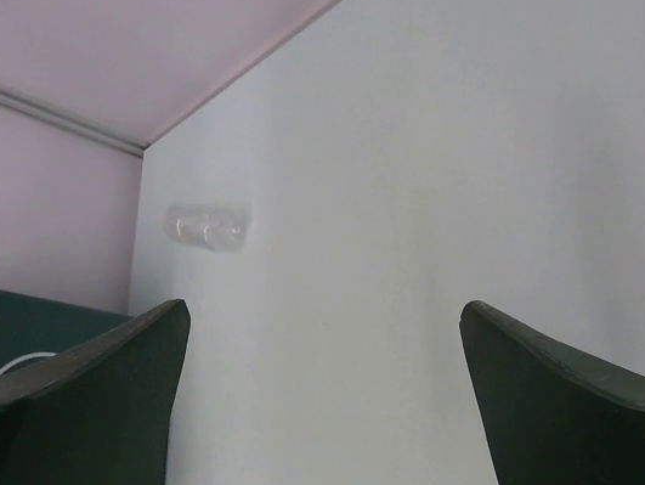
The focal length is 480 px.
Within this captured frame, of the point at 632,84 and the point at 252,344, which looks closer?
the point at 632,84

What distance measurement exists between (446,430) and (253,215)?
40.0 centimetres

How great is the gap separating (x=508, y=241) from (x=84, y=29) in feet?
2.330

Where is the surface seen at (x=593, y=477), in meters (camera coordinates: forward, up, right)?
(0.074, -0.038, 0.044)

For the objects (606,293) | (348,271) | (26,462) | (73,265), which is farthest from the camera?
(73,265)

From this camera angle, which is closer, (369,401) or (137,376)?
(137,376)

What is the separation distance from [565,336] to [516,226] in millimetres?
101

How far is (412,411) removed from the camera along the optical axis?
17.30 inches

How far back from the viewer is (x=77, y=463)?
0.086m

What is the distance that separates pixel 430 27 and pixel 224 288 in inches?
17.17

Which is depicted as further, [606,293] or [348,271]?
[348,271]

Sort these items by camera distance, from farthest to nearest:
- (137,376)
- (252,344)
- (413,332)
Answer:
(252,344) → (413,332) → (137,376)

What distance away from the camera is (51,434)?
7.8cm

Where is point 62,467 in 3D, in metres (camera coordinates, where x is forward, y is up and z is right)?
(0.081, -0.039, -0.045)

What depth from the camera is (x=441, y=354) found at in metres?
0.432

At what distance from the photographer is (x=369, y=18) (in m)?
0.612

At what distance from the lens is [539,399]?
9.4 centimetres

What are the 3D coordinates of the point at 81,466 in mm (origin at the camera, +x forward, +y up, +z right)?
(87, -42, -45)

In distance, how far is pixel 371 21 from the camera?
0.608m

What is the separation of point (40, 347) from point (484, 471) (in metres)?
0.533

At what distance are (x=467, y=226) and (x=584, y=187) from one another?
0.104m

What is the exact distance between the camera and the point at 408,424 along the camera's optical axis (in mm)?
438

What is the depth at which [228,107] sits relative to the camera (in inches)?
31.73
